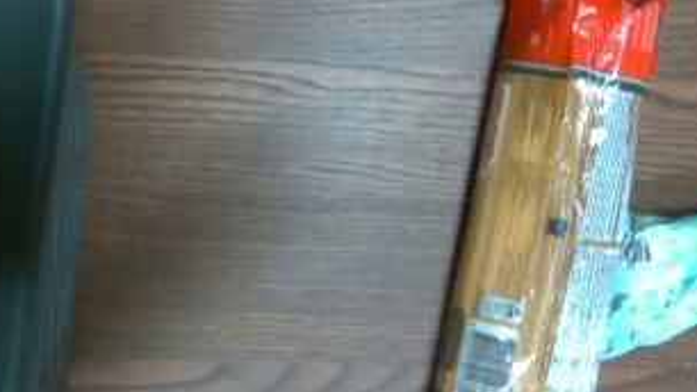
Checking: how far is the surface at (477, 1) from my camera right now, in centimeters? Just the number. 40.3
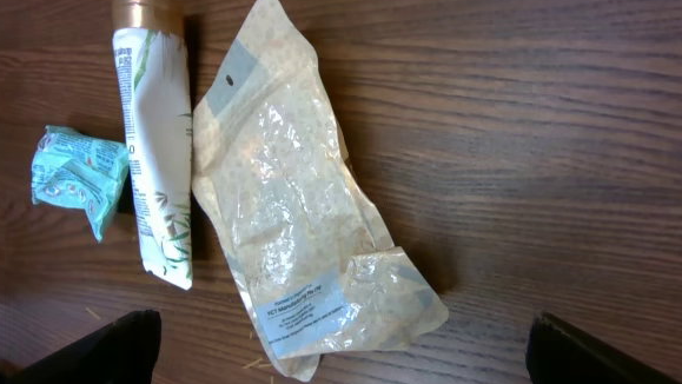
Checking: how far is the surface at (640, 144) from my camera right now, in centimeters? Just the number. 19.2
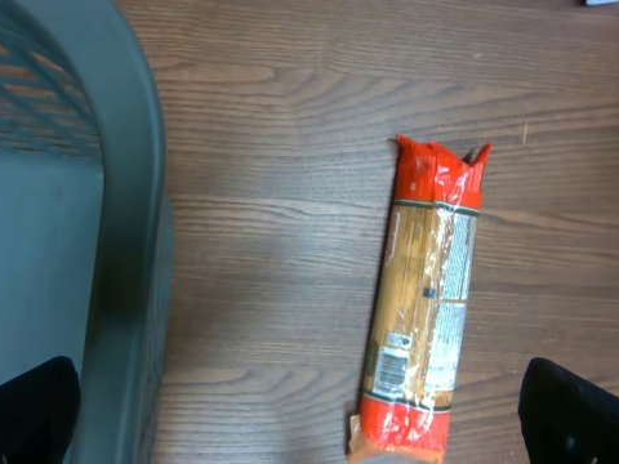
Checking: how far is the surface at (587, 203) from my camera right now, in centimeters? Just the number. 43.4
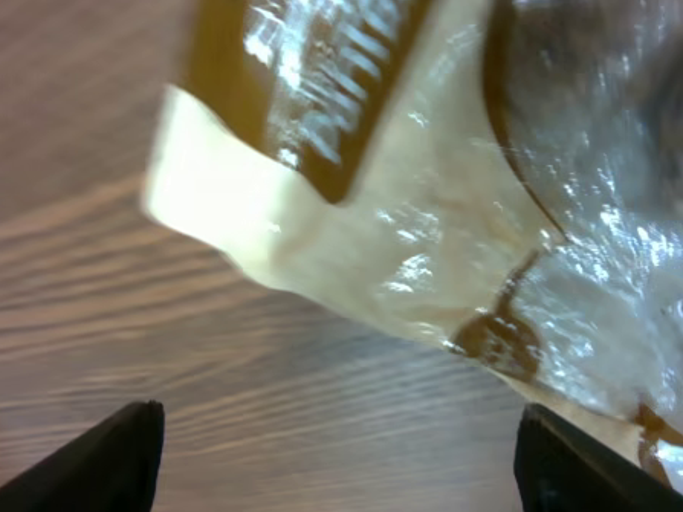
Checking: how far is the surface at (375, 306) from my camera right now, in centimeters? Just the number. 15.9
